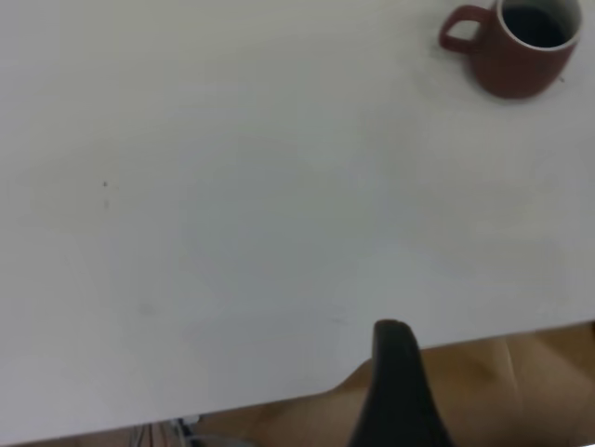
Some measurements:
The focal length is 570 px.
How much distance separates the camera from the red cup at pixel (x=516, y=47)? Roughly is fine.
51 centimetres
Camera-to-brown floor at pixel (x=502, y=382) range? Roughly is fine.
95 centimetres
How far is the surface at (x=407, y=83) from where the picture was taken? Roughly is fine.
60 centimetres
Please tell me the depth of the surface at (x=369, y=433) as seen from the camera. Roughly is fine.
9 centimetres
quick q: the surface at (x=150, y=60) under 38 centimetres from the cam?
no
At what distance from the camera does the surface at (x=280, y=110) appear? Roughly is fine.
59 centimetres
